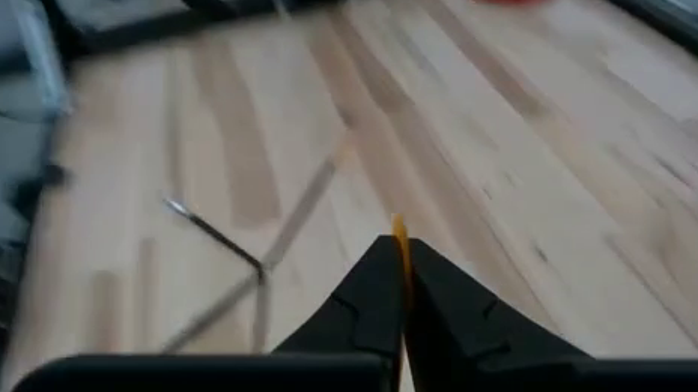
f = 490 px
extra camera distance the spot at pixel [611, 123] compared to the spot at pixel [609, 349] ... 14.9 cm
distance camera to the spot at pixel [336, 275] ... 40.2 cm
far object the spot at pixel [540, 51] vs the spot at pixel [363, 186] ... The spot at pixel [540, 51]
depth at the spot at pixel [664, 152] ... 44.8 cm
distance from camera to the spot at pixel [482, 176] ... 45.6 cm
